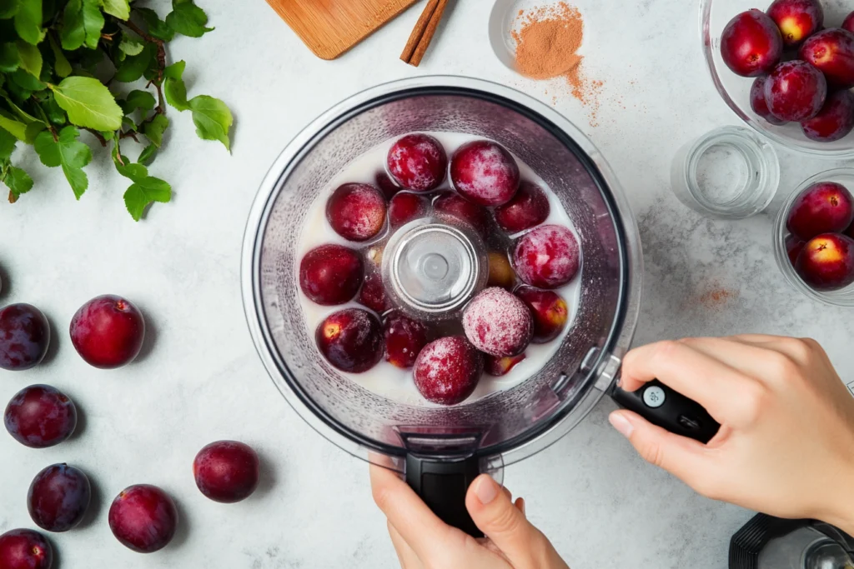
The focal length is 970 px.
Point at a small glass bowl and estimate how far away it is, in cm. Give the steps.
Pixel: (725, 173)
Edge pixels: (670, 178), (779, 169)
Span in the image = sqrt((779 - 670)^2 + (178 - 169)^2) = 109 px
Physical span ≈ 5.9 cm
Depth = focal length * physical span / span in the image = 970 * 5.9 / 109 = 52.5 cm
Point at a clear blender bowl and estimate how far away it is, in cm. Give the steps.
Pixel: (485, 415)
Edge pixels: (253, 217), (629, 336)
Span in the image = sqrt((629 - 253)^2 + (336 - 217)^2) = 394 px
Physical span ≈ 18.1 cm
Depth = focal length * physical span / span in the image = 970 * 18.1 / 394 = 44.6 cm
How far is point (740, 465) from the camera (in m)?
0.413
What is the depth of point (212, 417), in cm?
53.8
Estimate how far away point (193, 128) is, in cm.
53.5
